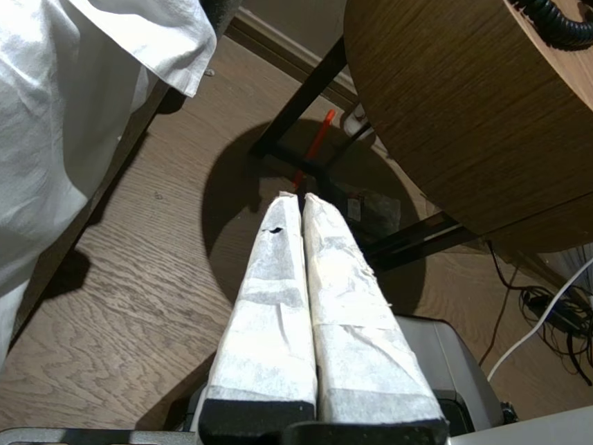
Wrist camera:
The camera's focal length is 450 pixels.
**Question:** The spot at pixel column 576, row 109 is less than 0.5 meters from camera, true?
(1) Yes
(2) No
**Answer:** (1)

**Question:** Figure out whether the spot at pixel column 259, row 37 or the spot at pixel column 527, row 66 is nearer the camera.
(1) the spot at pixel column 527, row 66
(2) the spot at pixel column 259, row 37
**Answer:** (1)

**Question:** What's the extra depth of the spot at pixel column 341, row 148 beyond the spot at pixel column 98, row 271?
(1) 0.281 meters
(2) 0.149 meters
**Answer:** (1)

**Question:** How far away from the viewer does the spot at pixel column 560, row 330 sit?
(1) 2.624 meters
(2) 1.161 meters
(3) 1.745 meters
(4) 0.772 meters
**Answer:** (2)

**Question:** Estimate the camera's range to the spot at pixel column 480, row 305.
(1) 1.665 meters
(2) 0.443 meters
(3) 0.689 meters
(4) 1.071 meters
**Answer:** (4)

